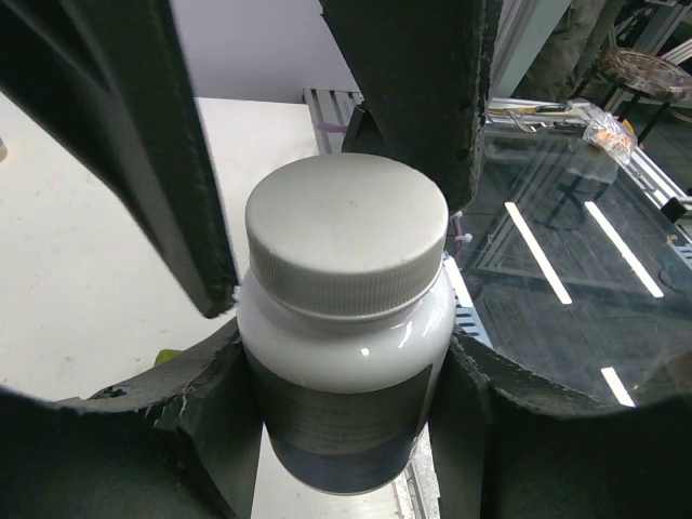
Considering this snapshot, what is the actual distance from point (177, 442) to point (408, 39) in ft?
0.30

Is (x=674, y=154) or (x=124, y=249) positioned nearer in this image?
(x=124, y=249)

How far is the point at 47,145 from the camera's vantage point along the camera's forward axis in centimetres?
47.0

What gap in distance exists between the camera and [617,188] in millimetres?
642

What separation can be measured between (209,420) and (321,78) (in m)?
0.66

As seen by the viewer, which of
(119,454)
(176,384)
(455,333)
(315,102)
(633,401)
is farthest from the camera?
(315,102)

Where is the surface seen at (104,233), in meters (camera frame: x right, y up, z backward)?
(-0.234, 0.030, -0.407)

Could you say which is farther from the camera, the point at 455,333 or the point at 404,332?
the point at 455,333

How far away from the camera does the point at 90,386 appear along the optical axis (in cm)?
31.3

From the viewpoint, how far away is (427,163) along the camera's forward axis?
0.338ft

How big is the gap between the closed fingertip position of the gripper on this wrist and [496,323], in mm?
318

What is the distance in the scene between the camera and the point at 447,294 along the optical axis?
0.304 ft

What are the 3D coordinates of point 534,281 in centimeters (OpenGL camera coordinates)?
(21.3, -2.0, -47.7)

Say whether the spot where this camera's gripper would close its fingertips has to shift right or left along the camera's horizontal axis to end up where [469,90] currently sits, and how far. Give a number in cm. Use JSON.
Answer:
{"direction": "right", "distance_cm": 2.6}

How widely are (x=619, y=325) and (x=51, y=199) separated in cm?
61.0

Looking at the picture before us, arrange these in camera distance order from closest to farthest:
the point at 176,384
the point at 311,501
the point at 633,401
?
the point at 176,384, the point at 311,501, the point at 633,401

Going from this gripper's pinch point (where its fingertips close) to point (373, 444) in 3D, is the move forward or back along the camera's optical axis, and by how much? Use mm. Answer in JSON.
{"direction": "back", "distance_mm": 50}

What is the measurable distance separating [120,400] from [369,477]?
0.07 m

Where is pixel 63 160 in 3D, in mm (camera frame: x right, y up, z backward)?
(-311, 113, -460)

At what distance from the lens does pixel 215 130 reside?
1.793 ft

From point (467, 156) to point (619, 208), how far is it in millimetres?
633

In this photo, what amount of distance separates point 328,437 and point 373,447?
0.01 meters

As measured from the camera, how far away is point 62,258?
37.9 centimetres

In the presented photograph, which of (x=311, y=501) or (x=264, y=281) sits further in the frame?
(x=311, y=501)

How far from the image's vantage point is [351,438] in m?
0.10

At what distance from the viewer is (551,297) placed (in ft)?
1.53

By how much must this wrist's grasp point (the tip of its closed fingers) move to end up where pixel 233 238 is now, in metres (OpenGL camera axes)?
(-0.116, 0.044, -0.285)
